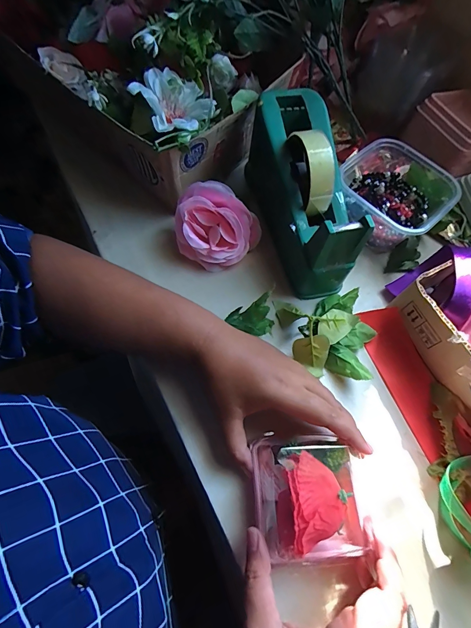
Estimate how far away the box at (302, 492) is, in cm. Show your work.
Endpoints: (309, 436), (309, 564)
Physical size ≈ 10.0 cm
Apparent size = 564 - 436 = 128 px
Focal length ≈ 330 px
Distance = focal length × physical size / apparent size = 330 × 10.0 / 128 = 25.8 cm
